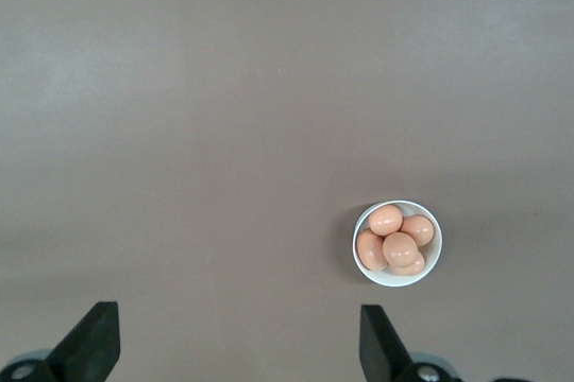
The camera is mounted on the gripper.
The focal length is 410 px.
<question>Should the camera swing left or right to bring the bowl at pixel (385, 278) toward the centre of the view?
1. left
2. right</question>
<answer>2. right</answer>
<question>Counting pixel columns from the left edge, does the bowl at pixel (385, 278) come after the middle column?
1. no
2. yes</question>
<answer>2. yes</answer>
